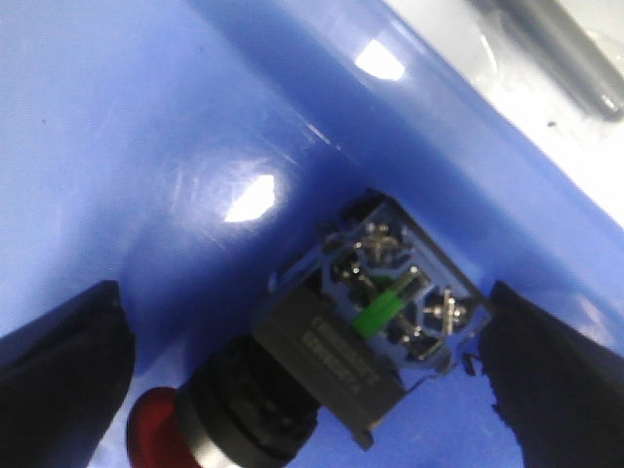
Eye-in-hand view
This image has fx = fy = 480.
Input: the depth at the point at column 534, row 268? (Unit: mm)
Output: 103 millimetres
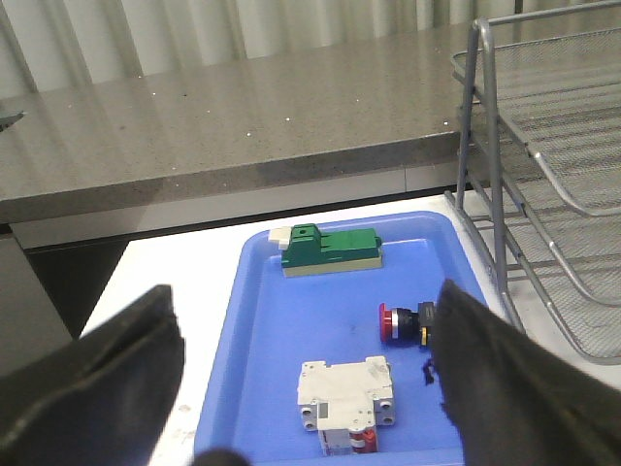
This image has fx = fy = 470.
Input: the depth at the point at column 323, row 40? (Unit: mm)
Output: 1163 millimetres
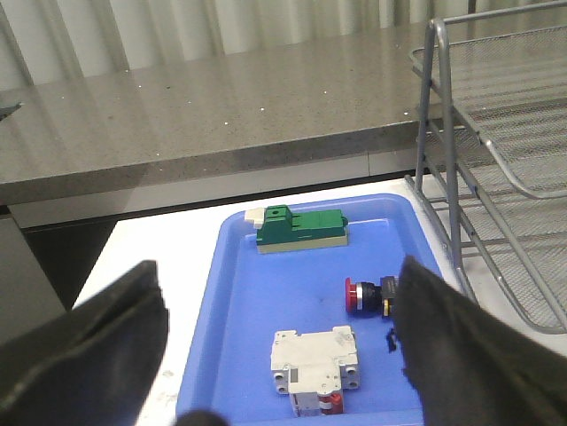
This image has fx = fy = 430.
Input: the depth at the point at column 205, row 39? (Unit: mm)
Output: 1171 millimetres
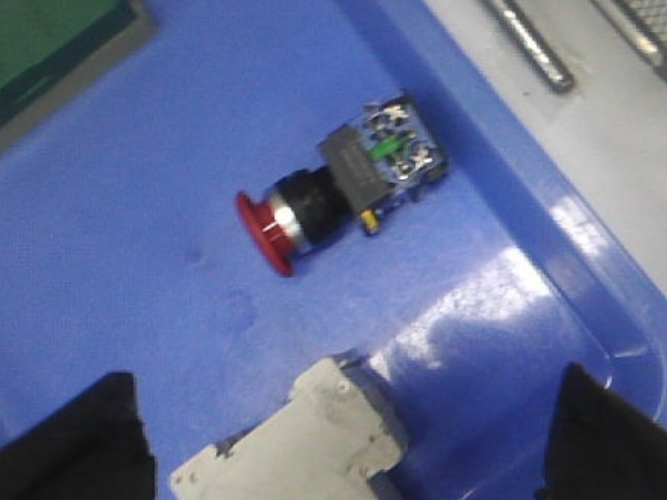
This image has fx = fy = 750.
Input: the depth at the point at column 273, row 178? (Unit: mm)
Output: 310 millimetres
